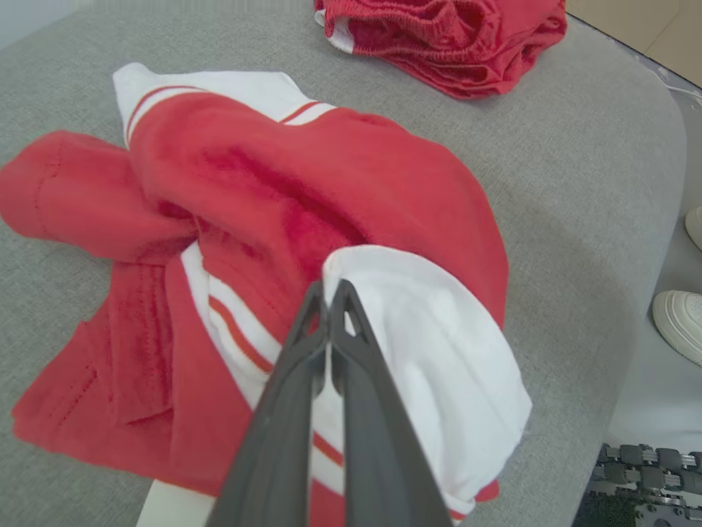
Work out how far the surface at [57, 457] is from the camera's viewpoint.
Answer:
About 0.124 m
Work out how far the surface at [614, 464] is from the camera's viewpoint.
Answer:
About 0.380 m
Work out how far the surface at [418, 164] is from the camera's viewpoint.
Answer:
About 0.152 m
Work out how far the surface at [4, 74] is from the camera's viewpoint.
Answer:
About 0.207 m
